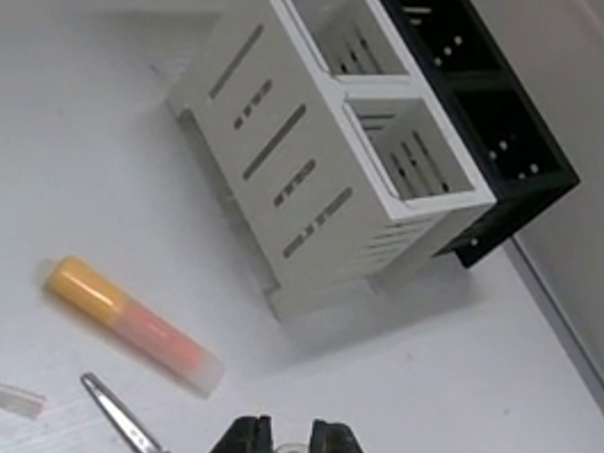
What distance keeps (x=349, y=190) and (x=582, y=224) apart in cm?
37.2

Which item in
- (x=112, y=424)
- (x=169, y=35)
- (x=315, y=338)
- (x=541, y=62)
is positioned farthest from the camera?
(x=541, y=62)

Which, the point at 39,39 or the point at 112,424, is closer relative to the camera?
the point at 112,424

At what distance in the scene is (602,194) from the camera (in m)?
0.820

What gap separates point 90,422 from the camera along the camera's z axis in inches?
19.44

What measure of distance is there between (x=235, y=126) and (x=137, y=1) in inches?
6.42

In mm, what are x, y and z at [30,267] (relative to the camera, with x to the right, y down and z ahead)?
(-159, 25, 530)

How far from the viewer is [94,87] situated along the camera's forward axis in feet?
2.095

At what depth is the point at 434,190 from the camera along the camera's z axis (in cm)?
61.1

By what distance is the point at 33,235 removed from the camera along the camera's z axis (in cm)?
54.2

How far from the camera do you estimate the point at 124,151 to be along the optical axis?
620 millimetres

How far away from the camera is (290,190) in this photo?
1.919 feet

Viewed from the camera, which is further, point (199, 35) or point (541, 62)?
point (541, 62)

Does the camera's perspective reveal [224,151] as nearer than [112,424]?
No

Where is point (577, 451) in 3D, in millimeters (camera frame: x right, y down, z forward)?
(225, 183, 703)

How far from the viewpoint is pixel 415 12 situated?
705 mm

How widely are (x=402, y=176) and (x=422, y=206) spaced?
0.087 metres

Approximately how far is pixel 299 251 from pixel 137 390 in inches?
5.54

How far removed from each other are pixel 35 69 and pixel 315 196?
211mm

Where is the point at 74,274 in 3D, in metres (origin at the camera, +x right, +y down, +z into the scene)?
(-0.132, 0.029, 0.522)

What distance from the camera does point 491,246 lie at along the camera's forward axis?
733 millimetres

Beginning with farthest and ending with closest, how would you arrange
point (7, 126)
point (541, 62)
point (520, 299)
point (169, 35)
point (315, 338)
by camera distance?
point (541, 62)
point (520, 299)
point (169, 35)
point (315, 338)
point (7, 126)

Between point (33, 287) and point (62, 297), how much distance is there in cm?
1.8
